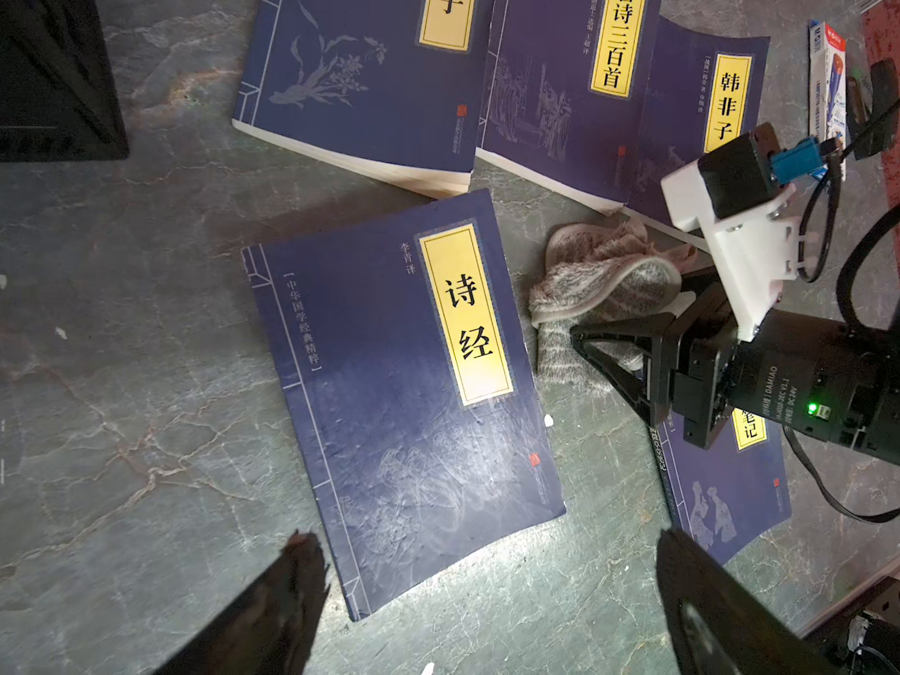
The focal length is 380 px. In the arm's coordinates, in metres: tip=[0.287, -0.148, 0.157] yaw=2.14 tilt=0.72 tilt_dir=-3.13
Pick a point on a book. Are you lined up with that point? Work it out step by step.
Book: at (385, 298)
Spot straight below the gripper: (396, 461)
Gap right in the picture ≈ -0.009 m
Gap up in the picture ≈ 0.082 m
Picture right, in the arm's axes = (cos(yaw), sin(yaw)) = (cos(2.14), sin(2.14)) = (-0.539, 0.842)
Picture up, in the arm's axes = (-sin(yaw), cos(yaw)) = (-0.842, -0.539)
Move = gap right · picture right + gap up · picture up = -0.009 · (-0.539, 0.842) + 0.082 · (-0.842, -0.539) = (-0.064, -0.052) m
New position = tip + move = (0.287, -0.148) + (-0.064, -0.052) = (0.223, -0.200) m
Distance to move = √((-0.064)² + (-0.052)²) = 0.082 m
Lined up (within 0.02 m)? 0.082 ≥ 0.02, so no
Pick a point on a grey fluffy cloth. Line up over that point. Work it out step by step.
Grey fluffy cloth: at (610, 277)
Spot straight below the gripper: (396, 461)
Gap right in the picture ≈ 0.141 m
Gap up in the picture ≈ 0.107 m
Picture right, in the arm's axes = (cos(yaw), sin(yaw)) = (cos(2.14), sin(2.14)) = (-0.539, 0.842)
Picture up, in the arm's axes = (-sin(yaw), cos(yaw)) = (-0.842, -0.539)
Move = gap right · picture right + gap up · picture up = 0.141 · (-0.539, 0.842) + 0.107 · (-0.842, -0.539) = (-0.166, 0.061) m
New position = tip + move = (0.287, -0.148) + (-0.166, 0.061) = (0.121, -0.087) m
Distance to move = √((-0.166)² + 0.061²) = 0.177 m
Lined up to begin with (within 0.02 m)? 0.177 ≥ 0.02, so no
